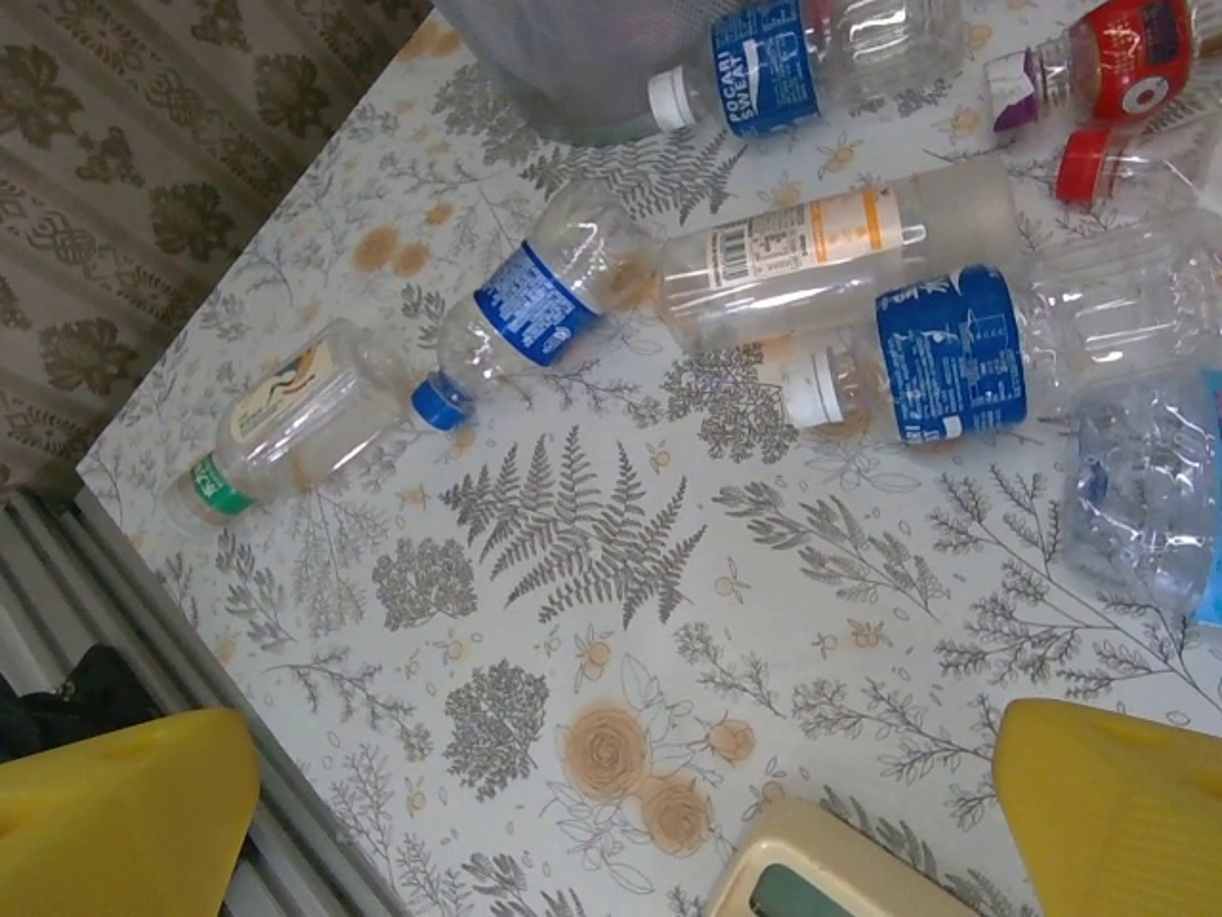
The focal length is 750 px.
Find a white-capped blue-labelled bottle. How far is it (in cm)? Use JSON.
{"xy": [783, 62], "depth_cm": 37.3}
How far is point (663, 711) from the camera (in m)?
0.325
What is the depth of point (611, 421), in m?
0.396
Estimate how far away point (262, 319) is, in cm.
56.0
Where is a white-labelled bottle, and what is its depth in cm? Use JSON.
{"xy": [799, 268], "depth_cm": 32.1}
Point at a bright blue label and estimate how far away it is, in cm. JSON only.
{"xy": [948, 329], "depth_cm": 27.4}
